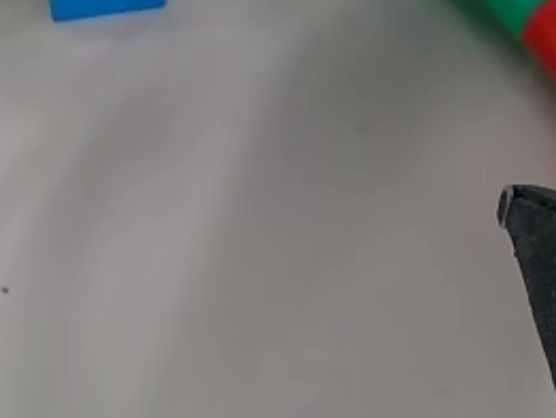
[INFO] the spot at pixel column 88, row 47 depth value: 222 millimeters.
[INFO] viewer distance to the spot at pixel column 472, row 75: 227 millimeters.
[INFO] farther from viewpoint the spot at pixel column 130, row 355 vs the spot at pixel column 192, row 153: The spot at pixel column 192, row 153.
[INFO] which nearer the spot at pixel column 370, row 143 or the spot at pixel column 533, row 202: The spot at pixel column 533, row 202.
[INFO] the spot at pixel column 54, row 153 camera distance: 204 millimeters.
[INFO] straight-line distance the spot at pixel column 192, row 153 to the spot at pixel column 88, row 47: 44 millimeters.
